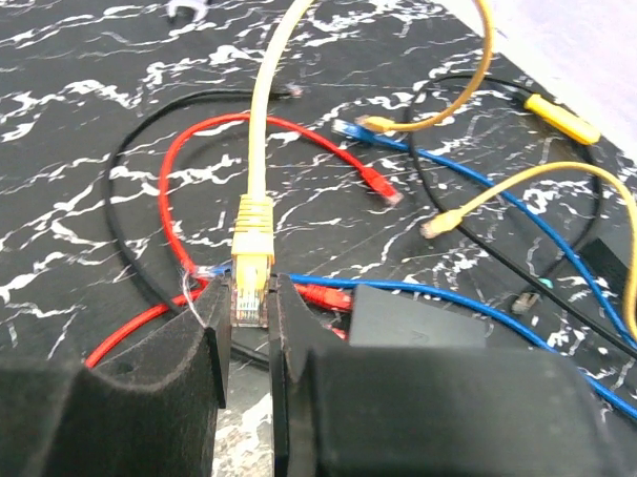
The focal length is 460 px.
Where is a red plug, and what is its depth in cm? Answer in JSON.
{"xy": [373, 178], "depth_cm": 40.8}
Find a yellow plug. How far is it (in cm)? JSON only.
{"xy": [252, 235], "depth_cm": 14.2}
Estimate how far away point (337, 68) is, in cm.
50.5
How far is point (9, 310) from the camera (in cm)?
29.7
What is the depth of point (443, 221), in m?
0.36
